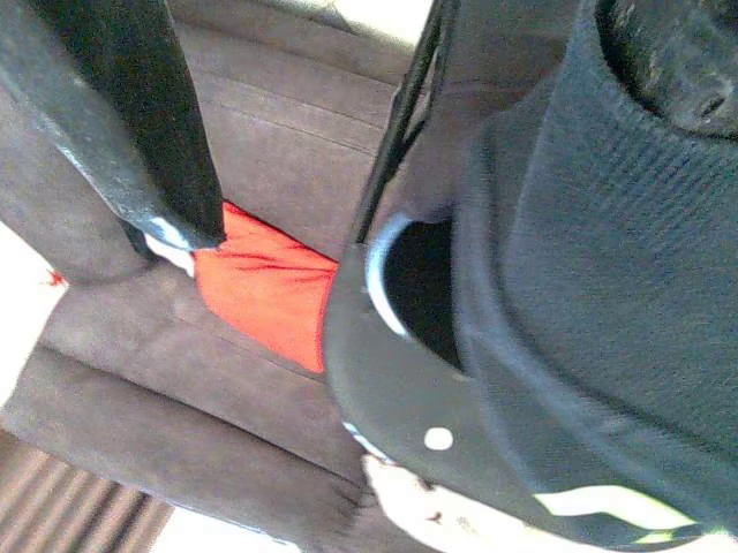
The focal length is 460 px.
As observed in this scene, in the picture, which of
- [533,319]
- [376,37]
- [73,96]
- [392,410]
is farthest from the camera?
[376,37]

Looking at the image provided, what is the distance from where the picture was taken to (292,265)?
2.590 feet

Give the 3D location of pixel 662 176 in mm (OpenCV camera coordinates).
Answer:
(41, -15, 63)

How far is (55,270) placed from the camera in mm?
1033

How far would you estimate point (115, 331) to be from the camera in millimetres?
1054

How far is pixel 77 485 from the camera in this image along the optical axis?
1.204 m

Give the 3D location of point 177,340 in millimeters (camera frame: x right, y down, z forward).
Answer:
(-437, 132, 1048)

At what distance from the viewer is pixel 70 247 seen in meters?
0.950

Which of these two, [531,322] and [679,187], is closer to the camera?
[679,187]

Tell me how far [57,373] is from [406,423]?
3.214ft

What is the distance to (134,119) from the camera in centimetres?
6.5

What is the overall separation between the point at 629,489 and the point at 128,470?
3.837ft

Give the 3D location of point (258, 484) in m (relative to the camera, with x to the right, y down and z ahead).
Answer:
(-0.244, 0.450, 1.020)

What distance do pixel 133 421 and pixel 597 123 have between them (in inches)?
46.28

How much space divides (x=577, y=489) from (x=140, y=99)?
5.49 inches

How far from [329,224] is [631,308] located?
0.667 metres

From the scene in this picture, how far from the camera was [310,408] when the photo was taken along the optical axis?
101.9 cm

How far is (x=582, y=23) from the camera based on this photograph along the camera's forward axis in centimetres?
6.5

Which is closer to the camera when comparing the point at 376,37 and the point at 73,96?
the point at 73,96

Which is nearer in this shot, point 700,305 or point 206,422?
point 700,305

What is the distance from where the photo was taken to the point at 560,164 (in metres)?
0.077

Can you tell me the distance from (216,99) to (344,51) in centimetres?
24.2

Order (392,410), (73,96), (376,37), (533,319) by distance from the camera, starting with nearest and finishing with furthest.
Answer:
(73,96)
(533,319)
(392,410)
(376,37)
